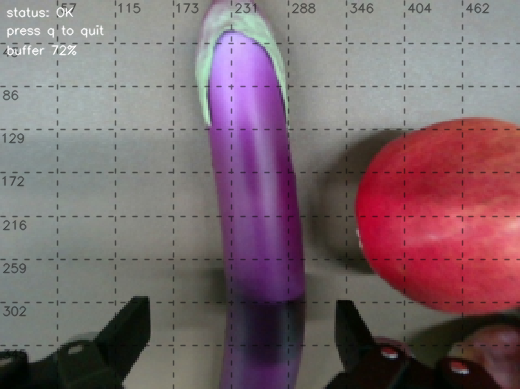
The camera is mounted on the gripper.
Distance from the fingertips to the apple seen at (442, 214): 10.9 cm.
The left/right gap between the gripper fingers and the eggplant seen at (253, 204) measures 0.7 cm right.
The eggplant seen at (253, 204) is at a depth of 12.9 cm.
